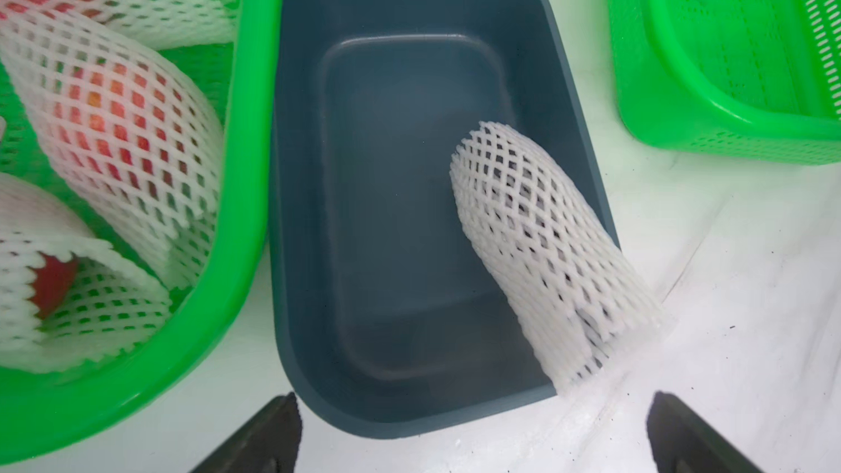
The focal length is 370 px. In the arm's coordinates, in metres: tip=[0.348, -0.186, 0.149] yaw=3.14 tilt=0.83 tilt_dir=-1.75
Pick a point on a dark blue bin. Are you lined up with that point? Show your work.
Dark blue bin: at (423, 48)
Going straight down, the gripper lands at: (434, 380)
Error right in the picture ≈ -0.015 m
Error up in the picture ≈ 0.207 m
Picture right, in the arm's axes = (cos(yaw), sin(yaw)) = (cos(3.14), sin(3.14)) = (-1.000, 0.002)
Picture up, in the arm's axes = (-sin(yaw), cos(yaw)) = (-0.002, -1.000)
Move = error right × picture right + error up × picture up = -0.015 × (-1.000, 0.002) + 0.207 × (-0.002, -1.000) = (0.015, -0.207) m
New position = tip + move = (0.348, -0.186) + (0.015, -0.207) = (0.363, -0.393) m
Length of the move = √(0.015² + (-0.207)²) = 0.208 m
Lined up (within 0.02 m)? 0.208 ≥ 0.02, so no
